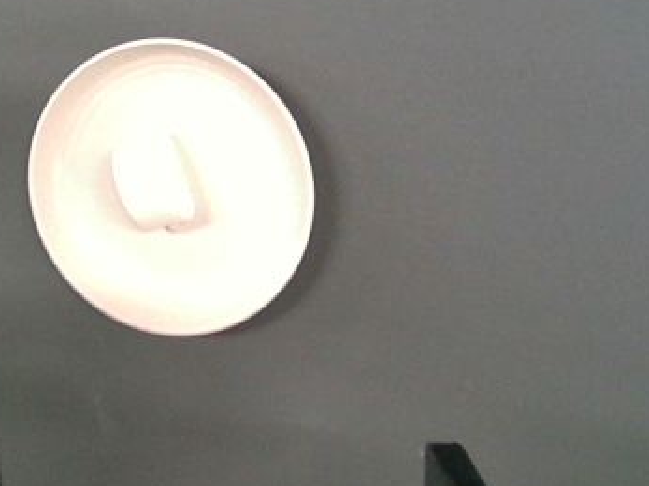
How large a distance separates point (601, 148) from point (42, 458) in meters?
0.454

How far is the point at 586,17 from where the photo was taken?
0.428m

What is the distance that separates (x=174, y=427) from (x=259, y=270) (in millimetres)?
148

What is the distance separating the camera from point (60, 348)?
1.712ft

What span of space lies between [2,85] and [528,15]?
0.345 m

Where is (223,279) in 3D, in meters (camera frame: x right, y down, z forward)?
(-0.068, 0.024, 0.478)

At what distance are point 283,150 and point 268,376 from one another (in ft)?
0.533

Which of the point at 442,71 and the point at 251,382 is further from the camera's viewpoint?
the point at 251,382

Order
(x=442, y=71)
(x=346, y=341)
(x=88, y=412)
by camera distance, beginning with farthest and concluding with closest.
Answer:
1. (x=88, y=412)
2. (x=346, y=341)
3. (x=442, y=71)

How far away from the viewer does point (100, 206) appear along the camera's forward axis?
1.567 feet

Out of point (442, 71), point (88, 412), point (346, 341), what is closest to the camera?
point (442, 71)

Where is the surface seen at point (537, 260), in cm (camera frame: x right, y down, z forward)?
(13.1, 1.1, 46.8)

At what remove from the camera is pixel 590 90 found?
438 mm

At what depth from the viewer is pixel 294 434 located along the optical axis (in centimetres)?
51.7

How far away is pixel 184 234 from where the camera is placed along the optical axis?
1.576ft

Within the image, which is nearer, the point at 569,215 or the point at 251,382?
the point at 569,215

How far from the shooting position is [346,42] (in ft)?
1.466

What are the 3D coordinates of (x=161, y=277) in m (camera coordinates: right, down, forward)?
(-0.111, 0.024, 0.486)

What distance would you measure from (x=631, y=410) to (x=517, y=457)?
7.8 centimetres

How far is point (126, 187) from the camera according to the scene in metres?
0.438

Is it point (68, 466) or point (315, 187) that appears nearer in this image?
point (315, 187)

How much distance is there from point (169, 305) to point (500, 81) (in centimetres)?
25.6

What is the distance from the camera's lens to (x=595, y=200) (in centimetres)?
45.5
